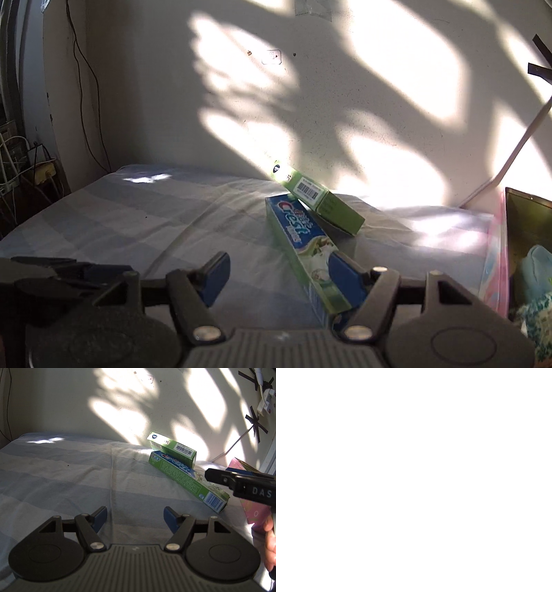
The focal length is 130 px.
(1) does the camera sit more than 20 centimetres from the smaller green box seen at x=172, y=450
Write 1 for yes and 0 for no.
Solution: 1
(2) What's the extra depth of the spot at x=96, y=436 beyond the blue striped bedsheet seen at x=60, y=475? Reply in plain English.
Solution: Compared with the blue striped bedsheet seen at x=60, y=475, the spot at x=96, y=436 is farther from the lens by 18.9 centimetres.
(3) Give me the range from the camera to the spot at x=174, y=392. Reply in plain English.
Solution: The spot at x=174, y=392 has a depth from the camera of 31.2 centimetres.
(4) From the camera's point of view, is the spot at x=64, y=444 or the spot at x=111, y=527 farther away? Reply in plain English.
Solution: Between the spot at x=111, y=527 and the spot at x=64, y=444, the one lying at greater depth is the spot at x=64, y=444.
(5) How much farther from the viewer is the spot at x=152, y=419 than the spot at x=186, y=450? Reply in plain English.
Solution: The depth gap between the spot at x=186, y=450 and the farther spot at x=152, y=419 is 10.1 centimetres.
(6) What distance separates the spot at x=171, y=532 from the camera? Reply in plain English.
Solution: The spot at x=171, y=532 appears at a camera distance of 16.0 centimetres.
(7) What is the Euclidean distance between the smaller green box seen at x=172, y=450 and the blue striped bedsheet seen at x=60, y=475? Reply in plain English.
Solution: The blue striped bedsheet seen at x=60, y=475 lies at a distance from the smaller green box seen at x=172, y=450 of about 24.0 centimetres.
